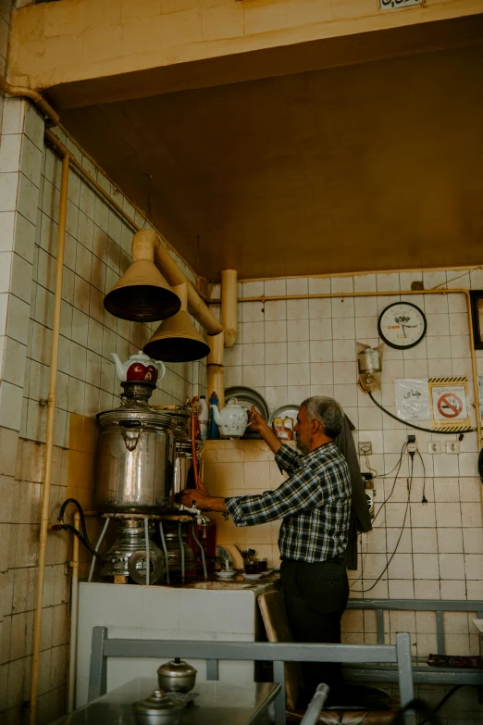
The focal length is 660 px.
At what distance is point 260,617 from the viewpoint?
301cm

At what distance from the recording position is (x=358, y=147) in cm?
376

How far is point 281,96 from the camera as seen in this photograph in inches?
131

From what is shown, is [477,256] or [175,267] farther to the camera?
[477,256]

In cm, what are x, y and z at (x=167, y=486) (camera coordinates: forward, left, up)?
(331, 37, -62)

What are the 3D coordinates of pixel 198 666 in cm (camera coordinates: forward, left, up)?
(287, 19, -132)

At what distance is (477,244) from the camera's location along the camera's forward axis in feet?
16.8

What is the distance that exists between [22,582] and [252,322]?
3371mm

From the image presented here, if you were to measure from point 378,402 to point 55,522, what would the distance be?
10.1 ft

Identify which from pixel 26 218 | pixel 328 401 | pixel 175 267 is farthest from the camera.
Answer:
pixel 175 267

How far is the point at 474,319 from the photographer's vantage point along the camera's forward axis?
5.40 metres

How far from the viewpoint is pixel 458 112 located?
3.46 meters

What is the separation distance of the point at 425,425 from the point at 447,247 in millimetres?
1415

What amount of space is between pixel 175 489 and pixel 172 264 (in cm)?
144

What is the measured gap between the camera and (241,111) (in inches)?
136

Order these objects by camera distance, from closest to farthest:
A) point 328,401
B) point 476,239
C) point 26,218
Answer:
point 26,218 < point 328,401 < point 476,239

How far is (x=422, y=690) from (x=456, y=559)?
3.66ft

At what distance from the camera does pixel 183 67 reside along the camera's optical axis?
9.27ft

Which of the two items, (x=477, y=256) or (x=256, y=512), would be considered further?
(x=477, y=256)

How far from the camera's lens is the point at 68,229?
3424 millimetres

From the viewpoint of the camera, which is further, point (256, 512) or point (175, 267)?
point (175, 267)

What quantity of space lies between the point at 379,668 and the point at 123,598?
2018 millimetres

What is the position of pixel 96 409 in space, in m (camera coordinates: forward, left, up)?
(3.62, 0.80, -0.26)
